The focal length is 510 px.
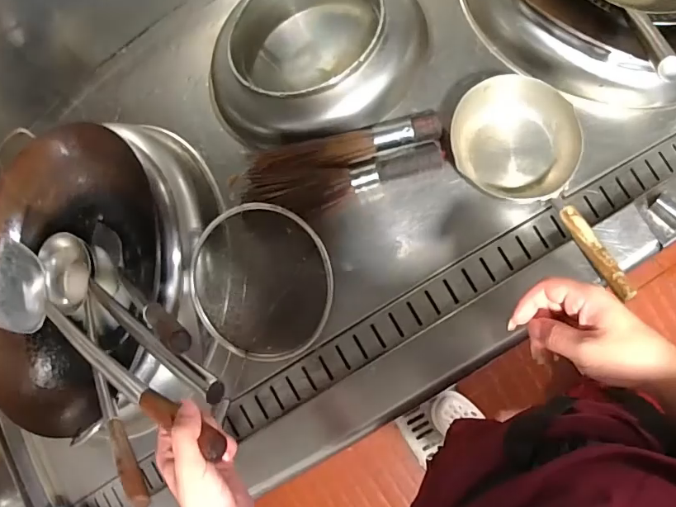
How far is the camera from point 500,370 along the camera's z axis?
1.385 m

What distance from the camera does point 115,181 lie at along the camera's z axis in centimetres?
81.6

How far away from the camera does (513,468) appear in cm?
37.8

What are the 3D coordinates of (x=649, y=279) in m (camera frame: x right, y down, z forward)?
(0.884, 0.074, 1.254)

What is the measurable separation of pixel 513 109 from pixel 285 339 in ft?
1.534

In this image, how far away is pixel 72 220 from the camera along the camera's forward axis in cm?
82.6

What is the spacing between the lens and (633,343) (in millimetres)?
337

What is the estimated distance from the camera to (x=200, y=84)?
0.873 metres

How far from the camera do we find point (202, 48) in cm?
87.7

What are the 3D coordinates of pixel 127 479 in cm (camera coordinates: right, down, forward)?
(-25.8, 24.1, 50.3)

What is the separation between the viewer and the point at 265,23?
2.658 ft

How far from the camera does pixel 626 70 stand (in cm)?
67.1

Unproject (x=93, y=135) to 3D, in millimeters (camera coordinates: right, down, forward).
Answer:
(-423, -189, 766)
